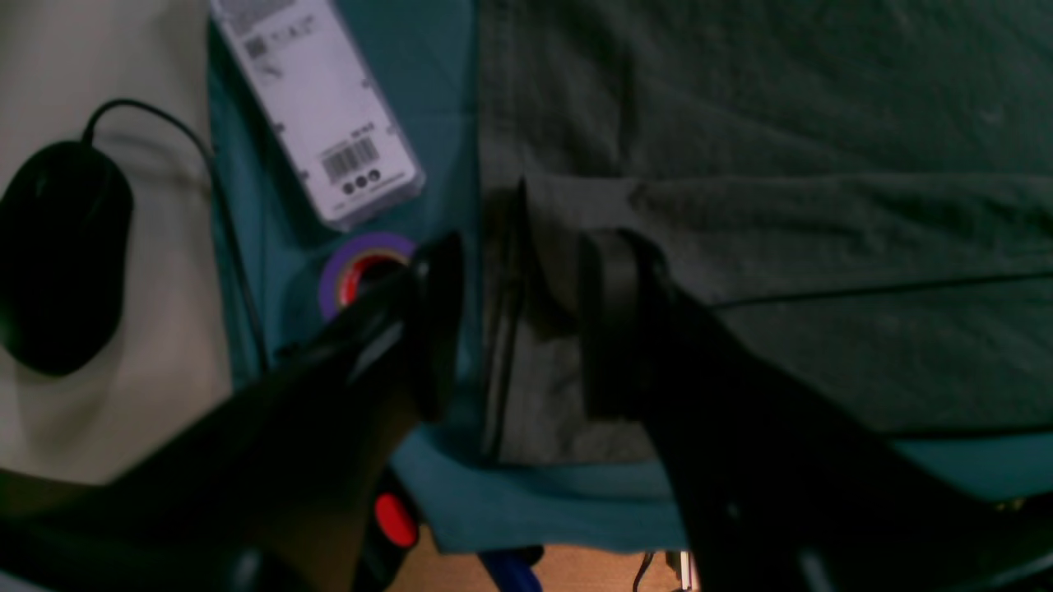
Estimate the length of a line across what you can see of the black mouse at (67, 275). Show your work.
Actual span: about 11.1 cm
Opposite edges: (67, 141), (67, 374)
Span in pixels = 374 - 141 = 233 px
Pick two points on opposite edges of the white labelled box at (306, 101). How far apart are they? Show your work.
Actual span: about 4.8 cm
Opposite edges: (268, 121), (368, 69)
Span in pixels = sqrt((368 - 268)^2 + (121 - 69)^2) = 113 px
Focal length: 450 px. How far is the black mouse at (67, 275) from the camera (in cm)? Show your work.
Depth = focal length * actual span / span in pixels = 450 * 11.1 / 233 = 21.4 cm
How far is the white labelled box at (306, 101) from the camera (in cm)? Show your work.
Depth = focal length * actual span / span in pixels = 450 * 4.8 / 113 = 19.1 cm
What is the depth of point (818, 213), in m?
0.193
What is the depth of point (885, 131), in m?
0.192
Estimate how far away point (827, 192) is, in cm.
19.2
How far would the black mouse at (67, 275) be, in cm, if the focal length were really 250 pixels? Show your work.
Depth = focal length * actual span / span in pixels = 250 * 11.1 / 233 = 11.9 cm
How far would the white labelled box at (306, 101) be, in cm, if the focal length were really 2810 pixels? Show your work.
Depth = focal length * actual span / span in pixels = 2810 * 4.8 / 113 = 119.4 cm
